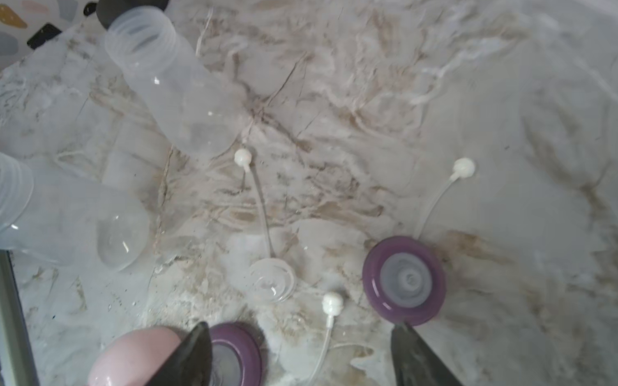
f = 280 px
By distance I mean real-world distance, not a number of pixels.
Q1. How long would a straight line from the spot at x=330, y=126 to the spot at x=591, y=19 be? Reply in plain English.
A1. About 13.2 inches.

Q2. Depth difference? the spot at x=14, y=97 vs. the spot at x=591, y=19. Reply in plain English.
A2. That's about 2.6 inches.

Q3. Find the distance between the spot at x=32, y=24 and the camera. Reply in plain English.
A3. Looks like 17.7 inches.

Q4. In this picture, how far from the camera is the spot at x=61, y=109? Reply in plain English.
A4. Roughly 14.7 inches.

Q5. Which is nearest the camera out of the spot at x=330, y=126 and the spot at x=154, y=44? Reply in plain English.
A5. Looks like the spot at x=154, y=44.

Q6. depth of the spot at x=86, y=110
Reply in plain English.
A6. About 14.5 inches.

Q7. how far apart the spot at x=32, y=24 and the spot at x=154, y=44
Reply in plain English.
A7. Close to 18.3 inches.

